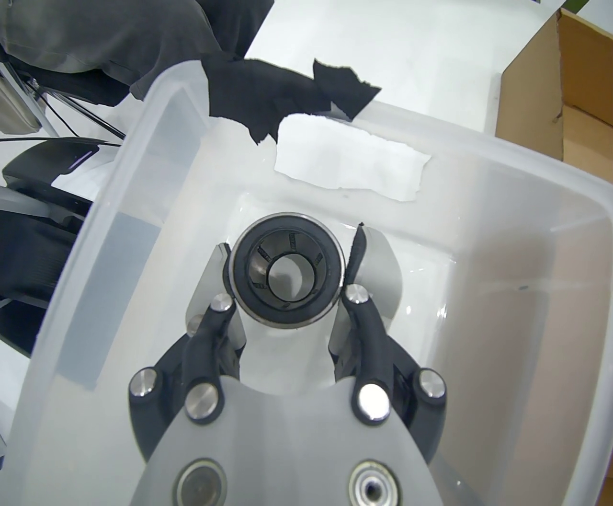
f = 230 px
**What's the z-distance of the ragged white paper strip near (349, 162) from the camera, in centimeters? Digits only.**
11.1

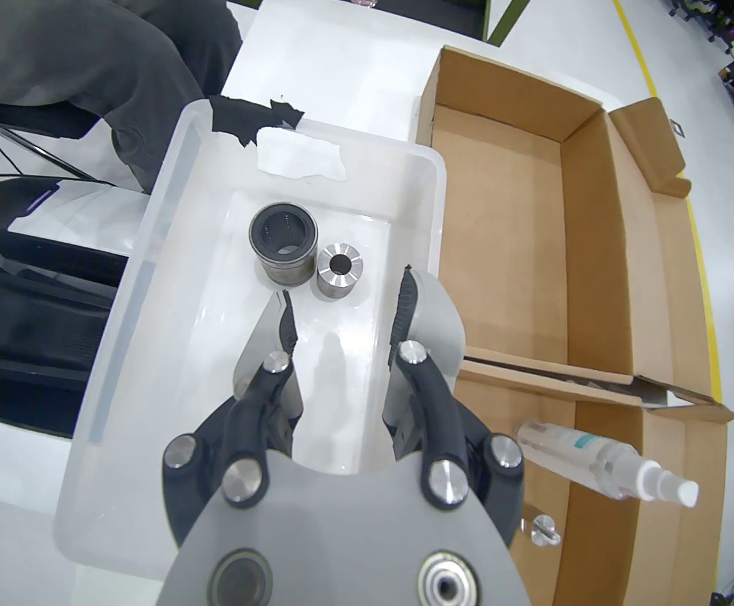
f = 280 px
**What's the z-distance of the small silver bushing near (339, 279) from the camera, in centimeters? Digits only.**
22.7

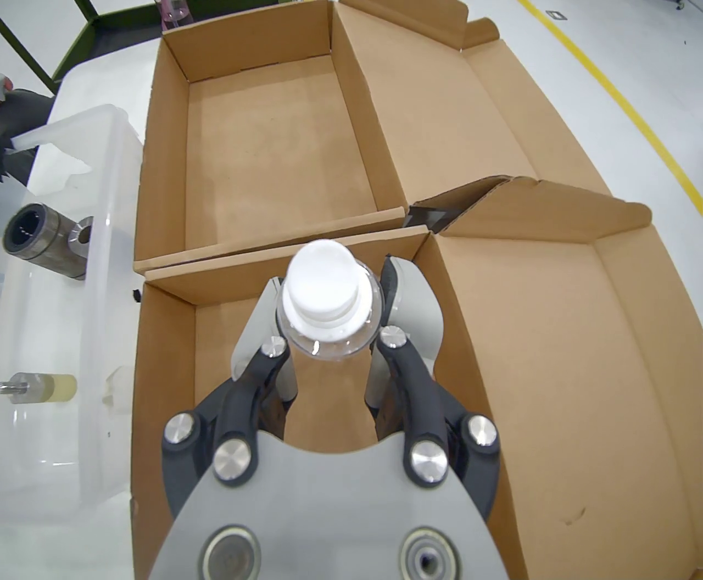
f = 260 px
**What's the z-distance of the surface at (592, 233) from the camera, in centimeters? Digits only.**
23.8

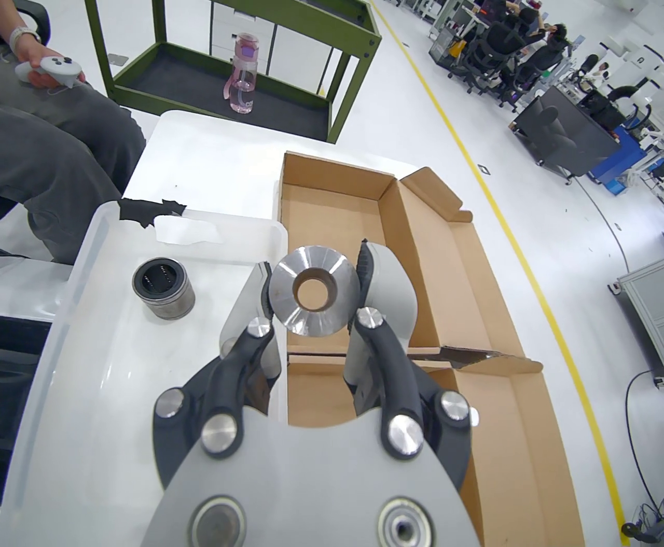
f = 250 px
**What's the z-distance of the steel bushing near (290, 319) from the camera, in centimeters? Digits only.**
10.9

